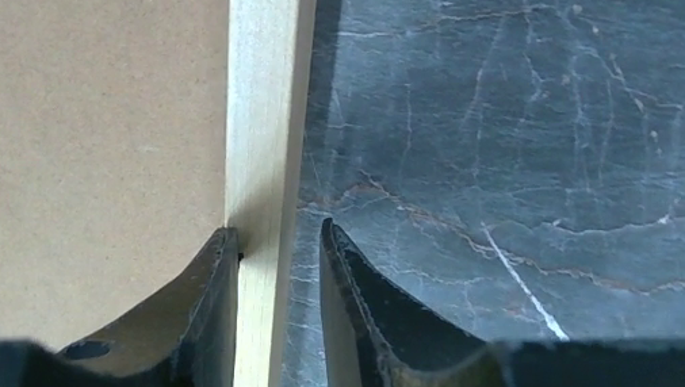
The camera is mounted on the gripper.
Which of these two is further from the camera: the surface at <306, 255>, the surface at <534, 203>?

The surface at <306, 255>.

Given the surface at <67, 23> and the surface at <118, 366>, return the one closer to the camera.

The surface at <118, 366>.

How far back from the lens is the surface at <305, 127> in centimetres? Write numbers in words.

Fifteen centimetres.

